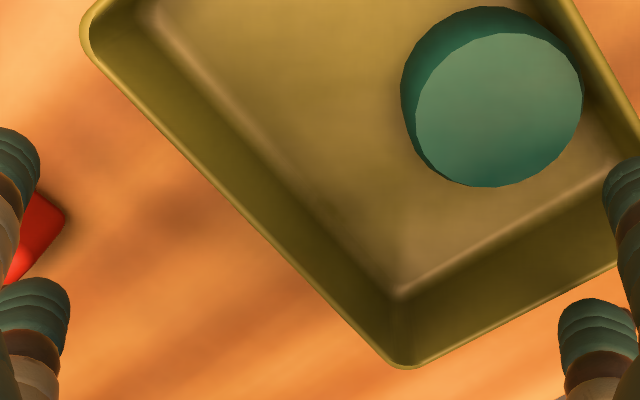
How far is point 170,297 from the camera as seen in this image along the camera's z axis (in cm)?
20.4

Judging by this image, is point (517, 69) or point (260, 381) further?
point (260, 381)

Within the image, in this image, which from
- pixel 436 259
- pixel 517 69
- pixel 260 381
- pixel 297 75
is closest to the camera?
pixel 517 69

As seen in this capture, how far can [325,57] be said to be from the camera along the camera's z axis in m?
0.158

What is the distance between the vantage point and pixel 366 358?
0.215 m

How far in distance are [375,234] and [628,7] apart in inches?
3.75

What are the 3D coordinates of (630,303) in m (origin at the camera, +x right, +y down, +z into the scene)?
(0.047, 0.016, 0.087)

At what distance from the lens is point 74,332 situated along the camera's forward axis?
0.214 meters

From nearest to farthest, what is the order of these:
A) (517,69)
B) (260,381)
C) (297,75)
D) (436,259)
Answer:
(517,69)
(297,75)
(436,259)
(260,381)

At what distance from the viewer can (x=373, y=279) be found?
191 mm

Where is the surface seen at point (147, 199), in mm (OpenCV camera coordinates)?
(-56, 0, 185)

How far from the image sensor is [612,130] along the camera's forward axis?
0.514 ft

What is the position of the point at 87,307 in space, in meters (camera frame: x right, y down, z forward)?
(-0.085, 0.039, 0.208)

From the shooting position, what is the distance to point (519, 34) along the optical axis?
13.0 centimetres

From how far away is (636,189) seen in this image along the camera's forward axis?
0.344ft

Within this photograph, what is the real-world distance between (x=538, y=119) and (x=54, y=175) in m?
0.145

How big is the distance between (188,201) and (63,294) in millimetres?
58

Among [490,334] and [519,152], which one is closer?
[519,152]

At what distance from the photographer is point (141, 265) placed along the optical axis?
0.649 ft

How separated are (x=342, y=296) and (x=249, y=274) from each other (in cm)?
4.6

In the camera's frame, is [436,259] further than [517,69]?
Yes

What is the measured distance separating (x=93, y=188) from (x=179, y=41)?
0.059 meters

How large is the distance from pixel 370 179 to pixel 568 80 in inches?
2.50
